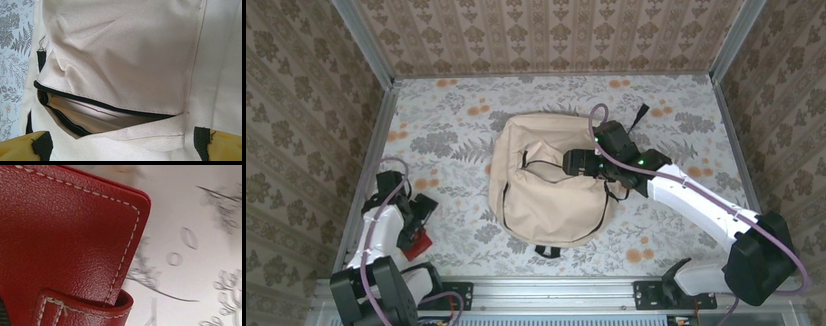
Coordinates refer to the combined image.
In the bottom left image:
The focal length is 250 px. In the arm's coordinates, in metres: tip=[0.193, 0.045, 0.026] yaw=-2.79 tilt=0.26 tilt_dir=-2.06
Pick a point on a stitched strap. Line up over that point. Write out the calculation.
Stitched strap: at (86, 324)
Spot straight below the gripper: (126, 307)
Offset right in the picture ≈ -0.015 m
Offset up in the picture ≈ -0.003 m
Picture right, in the arm's axes = (cos(yaw), sin(yaw)) = (cos(-2.79), sin(-2.79)) = (-0.939, -0.344)
Picture up, in the arm's axes = (-sin(yaw), cos(yaw)) = (0.344, -0.939)
Move = offset right × picture right + offset up × picture up = -0.015 × (-0.939, -0.344) + (-0.003) × (0.344, -0.939) = (0.013, 0.008) m
New position = tip + move = (0.193, 0.045) + (0.013, 0.008) = (0.206, 0.053) m
Length of the move = √(0.013² + 0.008²) = 0.015 m
Lined up to begin with (within 0.02 m)? 0.015 < 0.02, so yes
